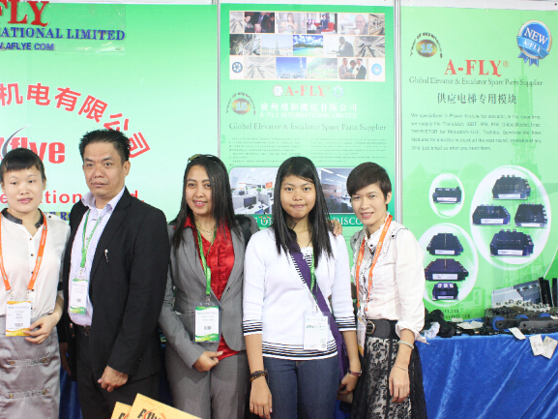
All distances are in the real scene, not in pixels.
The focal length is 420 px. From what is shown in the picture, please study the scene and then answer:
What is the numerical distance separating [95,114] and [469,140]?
2669 millimetres

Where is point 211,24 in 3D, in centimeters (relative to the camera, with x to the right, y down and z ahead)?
(-47, -127, 292)

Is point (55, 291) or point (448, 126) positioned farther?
point (448, 126)

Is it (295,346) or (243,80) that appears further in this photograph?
(243,80)

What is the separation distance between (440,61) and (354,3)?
75 cm

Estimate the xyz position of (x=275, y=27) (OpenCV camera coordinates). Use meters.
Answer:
(-0.03, -1.26, 2.95)

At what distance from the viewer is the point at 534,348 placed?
98.5 inches

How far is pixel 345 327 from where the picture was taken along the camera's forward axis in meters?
1.74

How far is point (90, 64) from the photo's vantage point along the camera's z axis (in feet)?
9.43

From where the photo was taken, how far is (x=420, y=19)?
3065 millimetres

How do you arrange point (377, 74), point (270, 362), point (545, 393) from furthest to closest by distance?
point (377, 74) → point (545, 393) → point (270, 362)

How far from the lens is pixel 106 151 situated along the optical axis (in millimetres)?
1733

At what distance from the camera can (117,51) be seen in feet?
9.49

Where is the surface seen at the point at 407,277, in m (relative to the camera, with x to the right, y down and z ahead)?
(0.52, 0.28, 1.71)

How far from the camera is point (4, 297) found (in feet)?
5.63

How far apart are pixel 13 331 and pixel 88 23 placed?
2.14 meters

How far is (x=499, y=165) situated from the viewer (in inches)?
124

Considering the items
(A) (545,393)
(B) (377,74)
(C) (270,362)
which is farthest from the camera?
(B) (377,74)

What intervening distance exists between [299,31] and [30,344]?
249 cm

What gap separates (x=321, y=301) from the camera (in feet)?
5.52

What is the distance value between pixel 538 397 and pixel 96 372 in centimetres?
248

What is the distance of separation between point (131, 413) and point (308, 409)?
945 mm

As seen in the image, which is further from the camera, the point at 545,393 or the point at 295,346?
the point at 545,393
